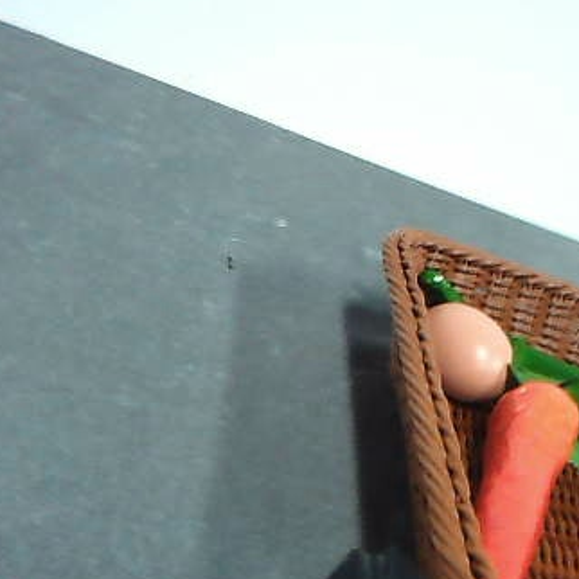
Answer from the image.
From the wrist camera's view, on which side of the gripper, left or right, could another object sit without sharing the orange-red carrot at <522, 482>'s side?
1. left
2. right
1.
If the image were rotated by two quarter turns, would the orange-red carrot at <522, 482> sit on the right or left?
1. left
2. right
1.
